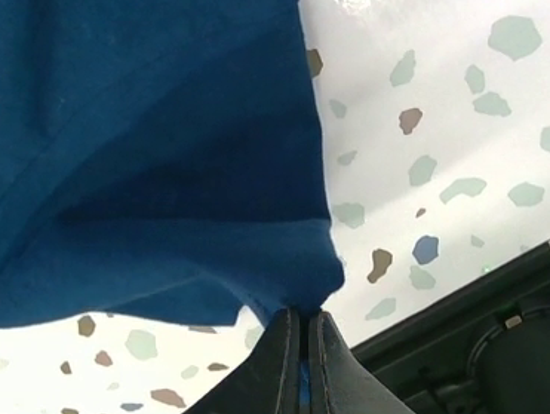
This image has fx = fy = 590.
Looking at this photo, what's the depth of point (65,315), in mm? Return JSON.
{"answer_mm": 271}
the camera and point (503,77) more than 400 mm apart? Return JSON.
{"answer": false}
What is the direct line distance between point (435,321) and point (98,177), in mm? Return JSON.
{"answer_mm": 168}
